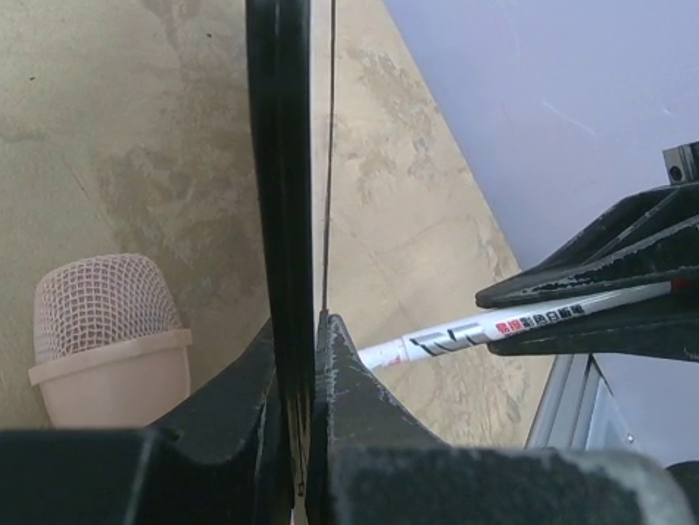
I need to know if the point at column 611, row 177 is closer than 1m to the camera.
yes
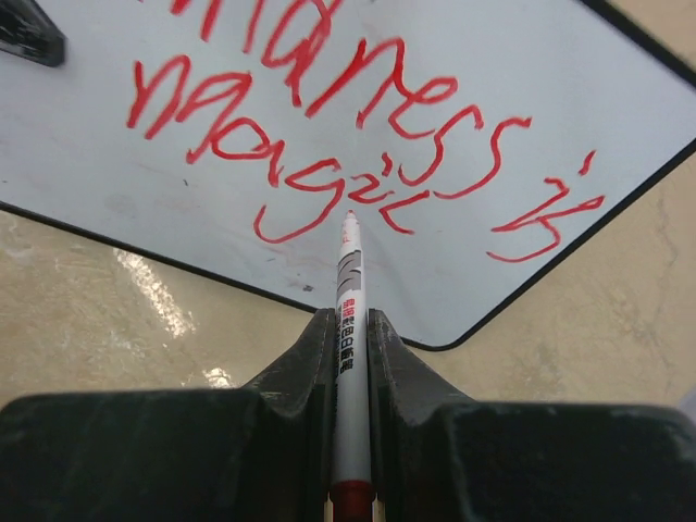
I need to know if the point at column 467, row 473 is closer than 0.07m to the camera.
yes
